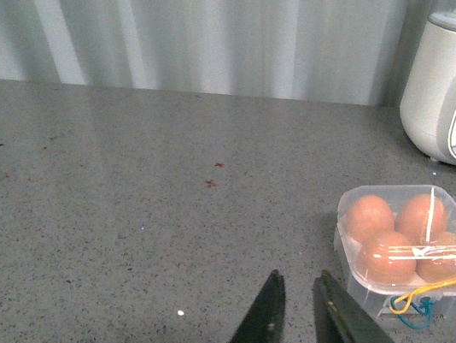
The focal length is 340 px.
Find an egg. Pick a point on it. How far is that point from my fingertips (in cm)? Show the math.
Where the fingertips would meet: pixel (294, 282), depth ≈ 10.2 cm
Egg: pixel (369, 217), depth ≈ 27.9 cm
Forward = object depth − fingertip depth = 27.9 − 10.2 = 17.7 cm
Right of the fingertips ≈ 7.6 cm
Down from the fingertips ≈ -1.6 cm
Straight-line distance = √(forward² + right² + down²) = √(17.7² + 7.6² + (-1.6)²) = 19.3 cm
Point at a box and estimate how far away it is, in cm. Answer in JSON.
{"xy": [405, 239], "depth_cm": 24.9}
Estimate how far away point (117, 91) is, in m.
0.695
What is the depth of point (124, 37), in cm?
65.2
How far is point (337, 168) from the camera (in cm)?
46.3
